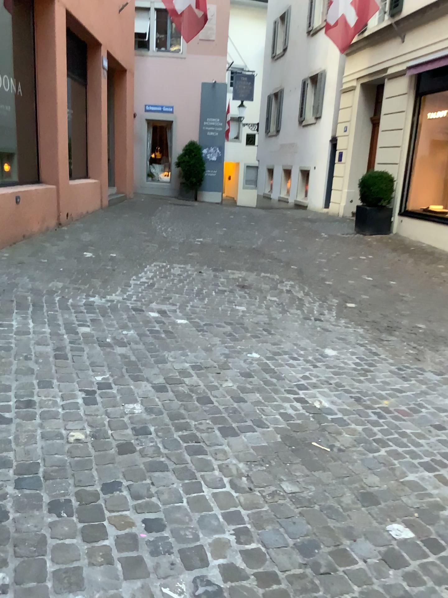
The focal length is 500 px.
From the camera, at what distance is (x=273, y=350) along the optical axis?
3672 mm

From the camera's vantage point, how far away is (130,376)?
2857 mm

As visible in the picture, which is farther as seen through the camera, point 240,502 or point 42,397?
point 42,397

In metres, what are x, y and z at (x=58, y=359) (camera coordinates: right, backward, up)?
(-0.96, -2.91, -0.39)

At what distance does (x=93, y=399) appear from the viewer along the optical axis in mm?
2514

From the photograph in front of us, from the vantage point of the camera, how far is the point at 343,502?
2.02 m

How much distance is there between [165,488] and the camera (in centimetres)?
193

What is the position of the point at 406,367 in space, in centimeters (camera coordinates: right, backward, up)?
(138, -374, -56)

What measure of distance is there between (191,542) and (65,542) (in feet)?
1.34

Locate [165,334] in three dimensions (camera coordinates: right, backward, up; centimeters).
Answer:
(-42, -365, -31)

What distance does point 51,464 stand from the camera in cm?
195

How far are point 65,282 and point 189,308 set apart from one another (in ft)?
3.89

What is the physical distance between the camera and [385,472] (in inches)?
90.4

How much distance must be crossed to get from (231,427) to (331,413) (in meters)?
0.66

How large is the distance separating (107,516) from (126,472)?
269 millimetres

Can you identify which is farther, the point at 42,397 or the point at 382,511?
the point at 42,397

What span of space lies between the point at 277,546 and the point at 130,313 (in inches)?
101

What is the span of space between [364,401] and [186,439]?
1.26 meters

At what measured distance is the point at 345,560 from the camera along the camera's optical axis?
1.70m

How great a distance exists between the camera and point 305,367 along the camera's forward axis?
11.4 ft
